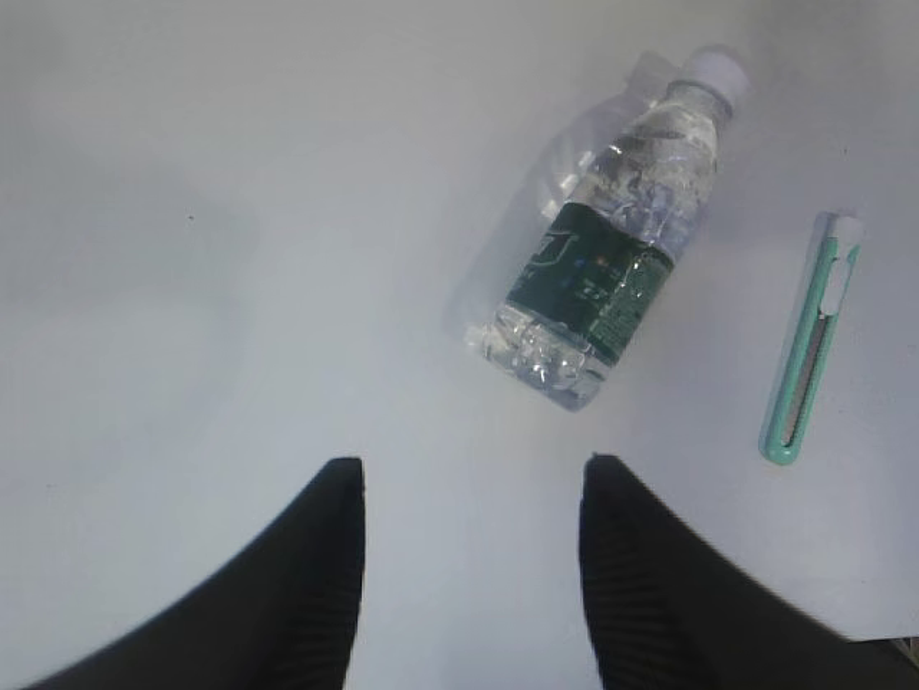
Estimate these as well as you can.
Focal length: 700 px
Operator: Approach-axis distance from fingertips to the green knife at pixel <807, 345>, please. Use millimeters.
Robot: 230 millimeters
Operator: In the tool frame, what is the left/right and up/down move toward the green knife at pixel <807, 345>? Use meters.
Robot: 0.171 meters right, 0.067 meters down
